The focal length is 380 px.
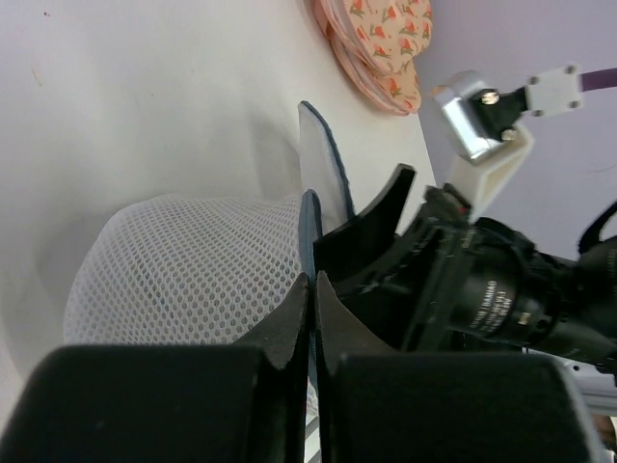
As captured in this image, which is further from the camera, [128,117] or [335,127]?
[335,127]

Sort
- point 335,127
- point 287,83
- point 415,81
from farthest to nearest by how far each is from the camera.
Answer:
point 415,81, point 335,127, point 287,83

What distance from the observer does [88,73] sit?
25.8 cm

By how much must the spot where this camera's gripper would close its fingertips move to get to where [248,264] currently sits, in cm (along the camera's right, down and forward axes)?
(-3.0, -0.4, 3.2)

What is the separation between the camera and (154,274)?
197 mm

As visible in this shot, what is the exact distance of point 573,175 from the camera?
0.607 m

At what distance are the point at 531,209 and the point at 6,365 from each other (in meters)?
0.723

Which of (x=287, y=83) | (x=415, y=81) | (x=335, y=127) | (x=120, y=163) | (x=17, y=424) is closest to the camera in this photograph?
(x=17, y=424)

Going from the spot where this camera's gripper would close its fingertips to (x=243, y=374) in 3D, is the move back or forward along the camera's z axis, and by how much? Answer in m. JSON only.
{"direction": "back", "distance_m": 0.115}

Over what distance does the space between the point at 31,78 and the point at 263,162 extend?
188mm

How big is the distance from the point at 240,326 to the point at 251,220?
6.2cm

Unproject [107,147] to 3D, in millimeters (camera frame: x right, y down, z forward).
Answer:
(-144, -60, 260)

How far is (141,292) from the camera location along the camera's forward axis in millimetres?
195

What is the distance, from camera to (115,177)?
26.1 centimetres

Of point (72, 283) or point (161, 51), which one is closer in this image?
point (72, 283)

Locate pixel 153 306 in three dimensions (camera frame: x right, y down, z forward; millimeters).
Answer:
(-81, 37, 190)

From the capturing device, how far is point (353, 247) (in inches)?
10.07

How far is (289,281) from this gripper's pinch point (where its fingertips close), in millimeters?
19

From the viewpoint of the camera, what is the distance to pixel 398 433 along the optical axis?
30 mm

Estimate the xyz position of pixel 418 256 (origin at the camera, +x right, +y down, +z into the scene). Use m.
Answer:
(0.047, 0.010, 0.168)

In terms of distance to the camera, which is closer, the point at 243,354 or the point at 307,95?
the point at 243,354

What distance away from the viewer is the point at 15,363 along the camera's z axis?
20.6 cm

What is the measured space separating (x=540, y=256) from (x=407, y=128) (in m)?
0.460

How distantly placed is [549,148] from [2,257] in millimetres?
713

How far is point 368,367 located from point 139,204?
0.245 meters

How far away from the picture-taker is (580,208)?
613 mm

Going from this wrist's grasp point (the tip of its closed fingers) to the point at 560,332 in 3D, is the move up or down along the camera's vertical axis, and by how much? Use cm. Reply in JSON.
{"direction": "down", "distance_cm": 3.3}
